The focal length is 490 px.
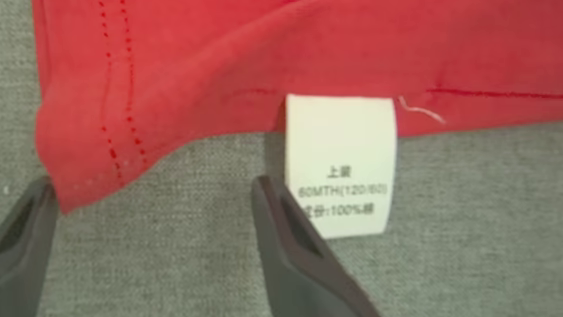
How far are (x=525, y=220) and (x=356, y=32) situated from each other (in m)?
0.068

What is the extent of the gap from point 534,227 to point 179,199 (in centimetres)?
9.1

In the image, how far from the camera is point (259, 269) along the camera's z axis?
0.115 meters

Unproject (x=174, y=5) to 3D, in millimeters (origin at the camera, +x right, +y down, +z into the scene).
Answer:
(-24, -34, 106)

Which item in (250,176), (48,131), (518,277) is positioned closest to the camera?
(48,131)

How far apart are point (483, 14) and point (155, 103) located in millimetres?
75

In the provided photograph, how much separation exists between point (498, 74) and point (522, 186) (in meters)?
0.031

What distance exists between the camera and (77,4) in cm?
9.8

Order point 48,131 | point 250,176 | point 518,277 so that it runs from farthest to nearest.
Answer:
point 518,277
point 250,176
point 48,131

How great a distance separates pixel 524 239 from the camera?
0.141 metres

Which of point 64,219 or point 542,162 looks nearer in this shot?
point 64,219

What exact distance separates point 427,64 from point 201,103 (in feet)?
0.171

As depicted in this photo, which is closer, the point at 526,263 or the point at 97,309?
the point at 97,309

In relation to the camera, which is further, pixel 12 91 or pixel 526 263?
pixel 526 263

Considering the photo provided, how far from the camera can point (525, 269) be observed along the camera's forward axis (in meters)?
0.142

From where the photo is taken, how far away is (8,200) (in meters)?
0.094

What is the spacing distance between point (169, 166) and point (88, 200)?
0.064 feet

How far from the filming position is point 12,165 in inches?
3.71

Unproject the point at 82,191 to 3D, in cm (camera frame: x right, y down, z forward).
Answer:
(-4.0, 0.7, 9.4)

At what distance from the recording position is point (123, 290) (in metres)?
0.104

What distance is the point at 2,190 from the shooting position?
0.093 m

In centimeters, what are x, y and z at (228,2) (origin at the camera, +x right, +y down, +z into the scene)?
(-1.2, -3.5, 11.0)

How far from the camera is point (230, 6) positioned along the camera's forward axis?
0.110 metres
